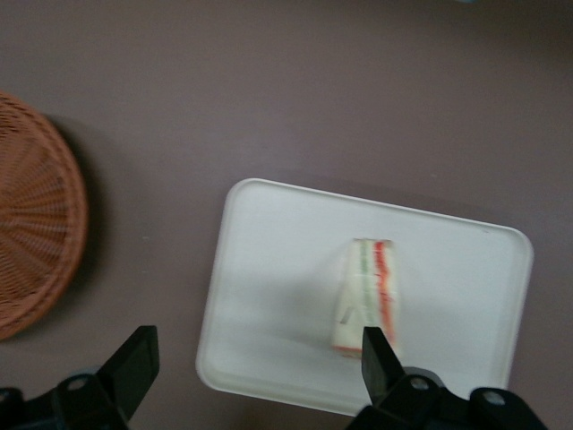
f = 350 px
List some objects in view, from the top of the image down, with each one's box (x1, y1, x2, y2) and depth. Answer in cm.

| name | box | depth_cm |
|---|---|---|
| brown wicker basket | [0, 92, 88, 340] | 42.3 |
| white rectangular tray | [197, 179, 533, 415] | 43.4 |

